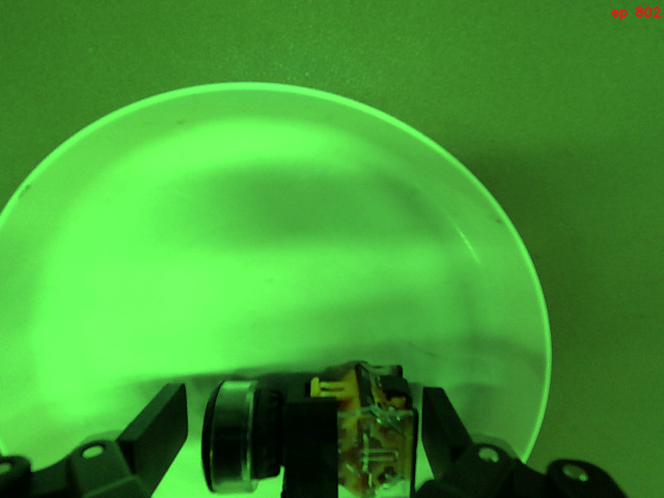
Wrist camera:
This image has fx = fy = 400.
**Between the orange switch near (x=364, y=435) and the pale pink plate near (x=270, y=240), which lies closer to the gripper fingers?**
orange switch

